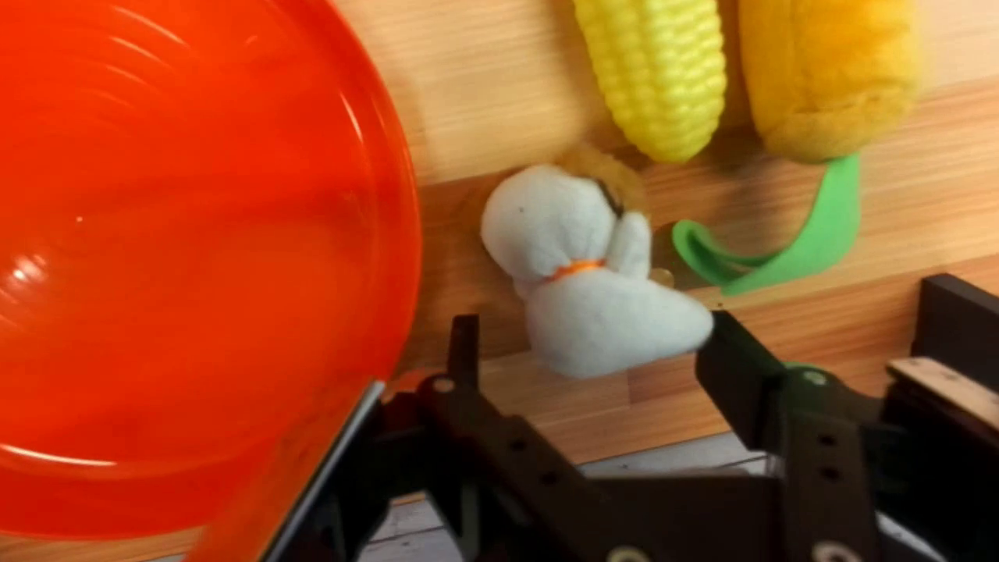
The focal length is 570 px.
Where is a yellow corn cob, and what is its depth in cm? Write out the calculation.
Location: (663, 77)
Opposite edges: (597, 81), (726, 81)
Span in the image = 726 − 597 = 129 px
True span ≈ 3.2 cm
Depth = focal length × true span ÷ span in the image = 570 × 3.2 ÷ 129 = 14.1 cm
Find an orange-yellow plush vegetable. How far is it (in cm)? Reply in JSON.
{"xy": [826, 70], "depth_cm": 13.6}
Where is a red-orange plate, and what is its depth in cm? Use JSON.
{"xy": [195, 233], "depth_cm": 16.6}
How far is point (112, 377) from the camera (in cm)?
17.7
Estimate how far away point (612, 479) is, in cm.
9.6
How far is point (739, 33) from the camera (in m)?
0.161
